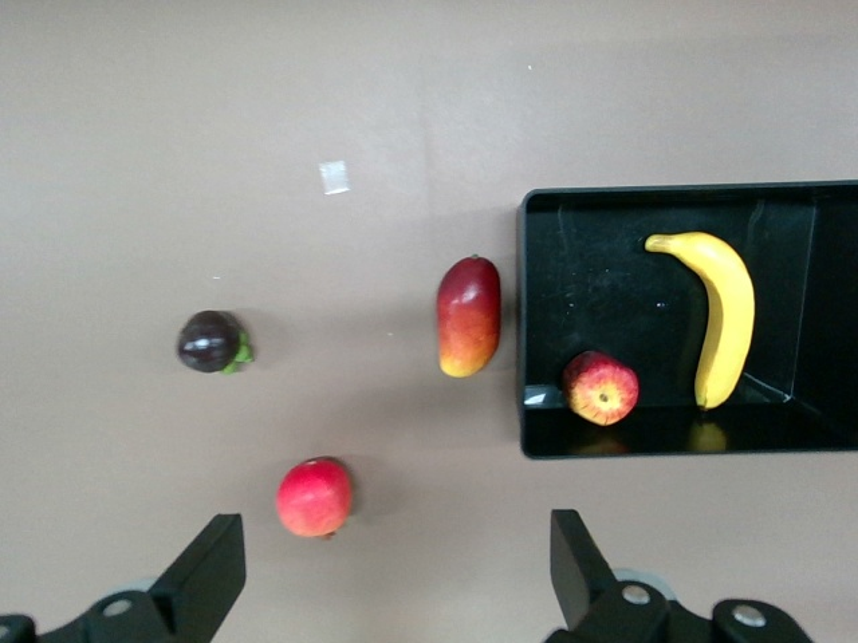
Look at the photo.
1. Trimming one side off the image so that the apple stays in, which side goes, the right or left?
Left.
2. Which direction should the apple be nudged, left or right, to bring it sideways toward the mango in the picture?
Left.
